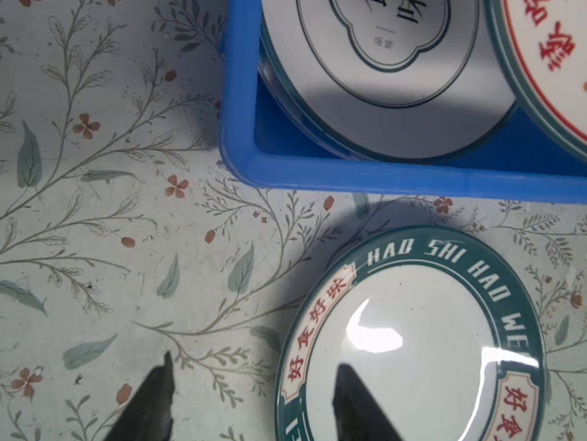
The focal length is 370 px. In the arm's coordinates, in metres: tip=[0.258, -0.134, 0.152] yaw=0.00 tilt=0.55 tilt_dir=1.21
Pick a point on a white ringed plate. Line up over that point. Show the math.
White ringed plate: pixel (378, 14)
Where the gripper would land: (196, 272)
Gap right in the picture ≈ 0.112 m
Gap up in the picture ≈ 0.152 m
Picture right, in the arm's axes = (cos(yaw), sin(yaw)) = (cos(0.00), sin(0.00)) = (1.000, 0.000)
Picture up, in the arm's axes = (-sin(yaw), cos(yaw)) = (0.000, 1.000)
Move = gap right × picture right + gap up × picture up = 0.112 × (1.000, 0.000) + 0.152 × (0.000, 1.000) = (0.112, 0.152) m
New position = tip + move = (0.258, -0.134) + (0.112, 0.152) = (0.370, 0.018) m
Distance to move = √(0.112² + 0.152²) = 0.189 m
Lined up already (within 0.02 m)? 0.189 ≥ 0.02, so no
